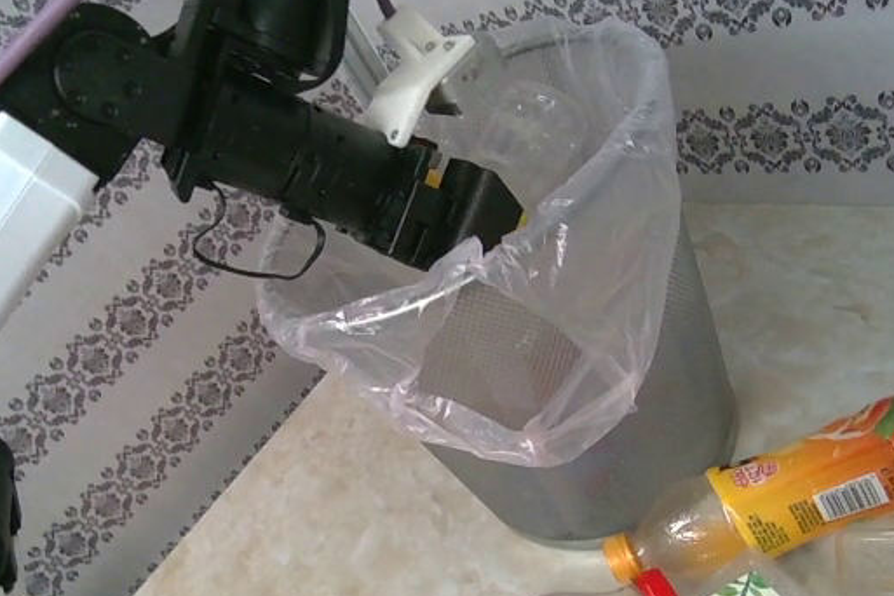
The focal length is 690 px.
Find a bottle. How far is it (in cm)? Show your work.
Location: (849, 473)
Opposite edges: (754, 459), (790, 549)
Span in the image = √((790 - 754)² + (549 - 459)²) = 97 px
True span ≈ 5.5 cm
Distance = focal length · true span / span in the image = 690 · 5.5 / 97 = 39.1 cm
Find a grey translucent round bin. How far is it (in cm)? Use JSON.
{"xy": [488, 356], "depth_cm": 33.6}
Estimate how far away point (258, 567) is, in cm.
69.9
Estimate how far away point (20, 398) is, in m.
0.74
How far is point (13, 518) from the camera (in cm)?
39.6
